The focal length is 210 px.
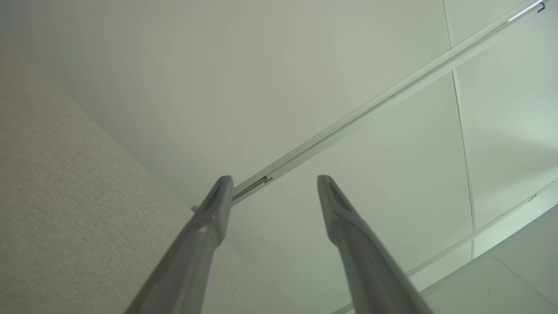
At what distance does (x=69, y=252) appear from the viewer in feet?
0.624

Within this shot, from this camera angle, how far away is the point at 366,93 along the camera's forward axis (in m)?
0.718

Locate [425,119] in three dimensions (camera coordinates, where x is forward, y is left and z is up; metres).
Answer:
(0.804, -0.553, 0.179)

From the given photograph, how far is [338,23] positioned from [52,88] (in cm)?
65.9

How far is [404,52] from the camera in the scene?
2.236 ft

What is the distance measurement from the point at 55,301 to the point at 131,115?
0.542 m

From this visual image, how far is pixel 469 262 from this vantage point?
114.7 cm

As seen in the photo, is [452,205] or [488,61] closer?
[488,61]

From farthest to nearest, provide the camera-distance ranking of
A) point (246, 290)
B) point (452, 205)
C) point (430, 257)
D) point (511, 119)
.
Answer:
point (430, 257) > point (452, 205) > point (511, 119) > point (246, 290)

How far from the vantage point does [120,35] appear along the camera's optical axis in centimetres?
49.9

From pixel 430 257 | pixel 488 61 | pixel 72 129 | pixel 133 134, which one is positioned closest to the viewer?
pixel 72 129

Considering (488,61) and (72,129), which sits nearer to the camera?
(72,129)

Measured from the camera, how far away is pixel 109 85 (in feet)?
1.766

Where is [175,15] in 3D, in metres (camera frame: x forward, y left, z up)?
(0.508, 0.258, 0.369)

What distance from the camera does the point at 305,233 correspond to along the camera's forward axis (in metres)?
0.938

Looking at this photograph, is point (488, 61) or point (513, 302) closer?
point (488, 61)

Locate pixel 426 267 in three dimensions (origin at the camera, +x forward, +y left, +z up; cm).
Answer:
(115.7, -80.8, -56.1)

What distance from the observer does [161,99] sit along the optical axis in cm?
58.3

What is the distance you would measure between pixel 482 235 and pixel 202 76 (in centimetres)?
160.8

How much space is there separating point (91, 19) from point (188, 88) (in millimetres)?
258

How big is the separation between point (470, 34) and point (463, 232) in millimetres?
1045

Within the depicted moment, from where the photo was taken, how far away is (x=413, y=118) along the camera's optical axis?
792 millimetres

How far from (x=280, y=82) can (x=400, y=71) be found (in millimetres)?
415
